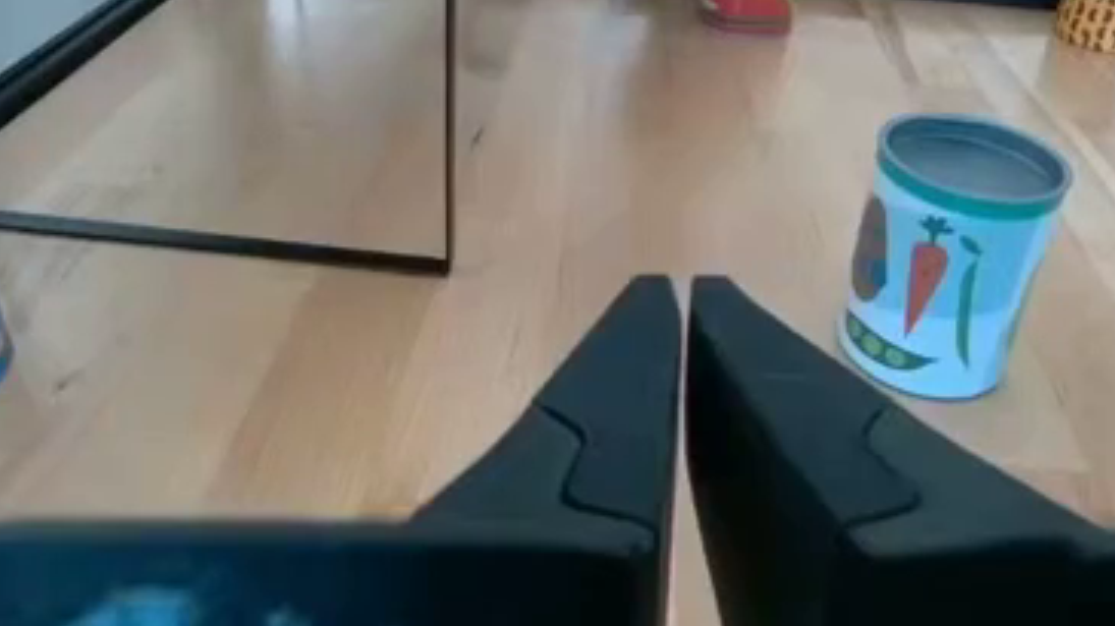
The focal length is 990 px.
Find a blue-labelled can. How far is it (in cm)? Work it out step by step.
Pixel: (969, 184)
Edge pixels: (859, 227), (1027, 283)
Apparent size = √((1027 − 859)² + (283 − 227)²) = 177 px
True size ≈ 5.8 cm
Distance = focal length × true size ÷ apparent size = 990 × 5.8 ÷ 177 = 32.4 cm
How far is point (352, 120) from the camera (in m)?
0.519
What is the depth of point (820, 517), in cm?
6.6
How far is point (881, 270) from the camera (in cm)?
35.0
